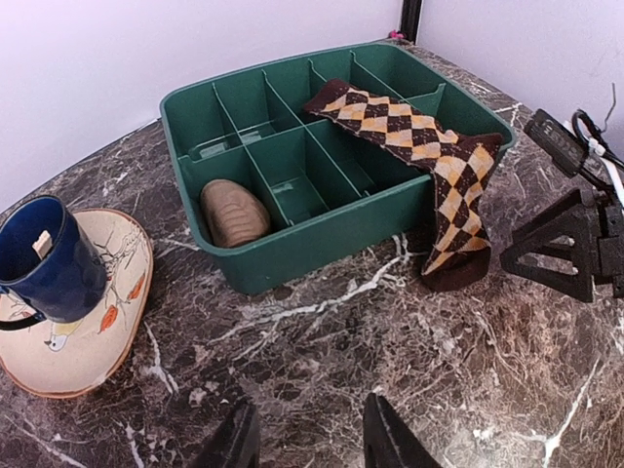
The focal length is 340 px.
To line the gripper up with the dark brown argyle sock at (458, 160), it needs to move 4.7 in to the right.
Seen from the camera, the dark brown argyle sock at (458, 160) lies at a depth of 9.5 in.
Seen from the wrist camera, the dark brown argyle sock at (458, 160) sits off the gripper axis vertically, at 1.7 in up.
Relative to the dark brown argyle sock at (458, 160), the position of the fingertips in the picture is lower.
